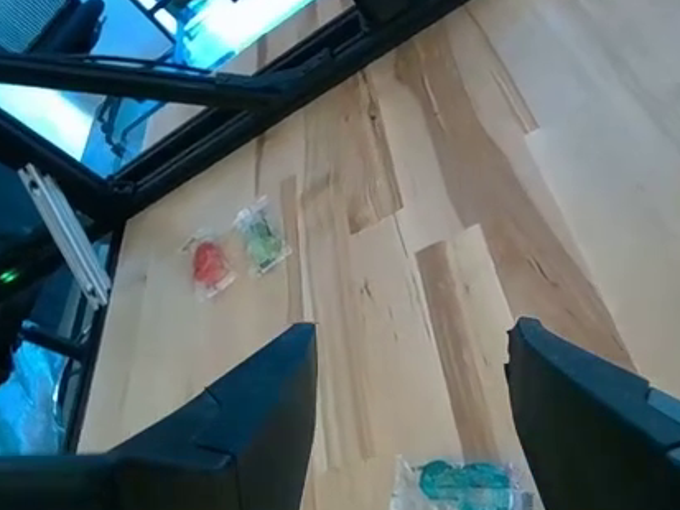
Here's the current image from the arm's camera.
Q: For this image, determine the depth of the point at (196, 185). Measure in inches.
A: 22in
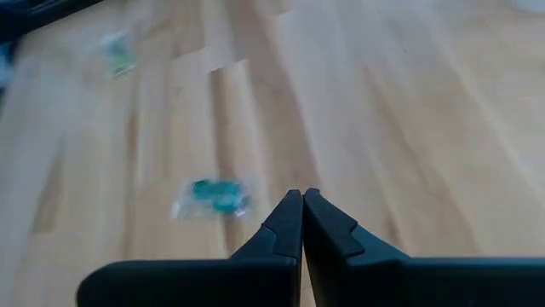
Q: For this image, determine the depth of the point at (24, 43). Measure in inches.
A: 17in
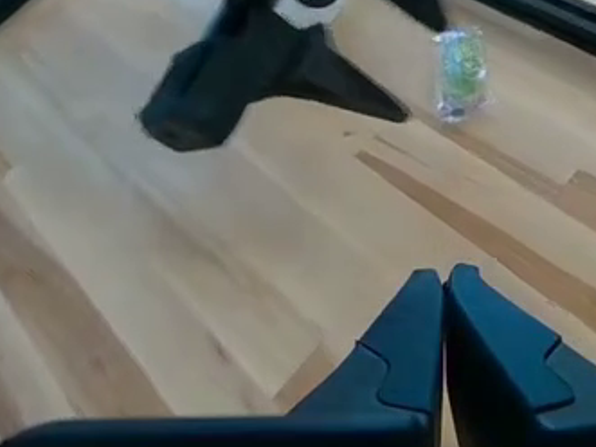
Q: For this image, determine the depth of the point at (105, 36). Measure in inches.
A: 21in
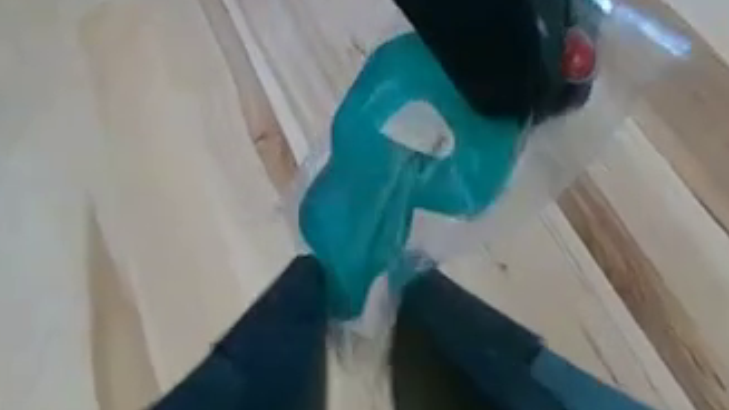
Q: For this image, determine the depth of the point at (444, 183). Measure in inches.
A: 4in
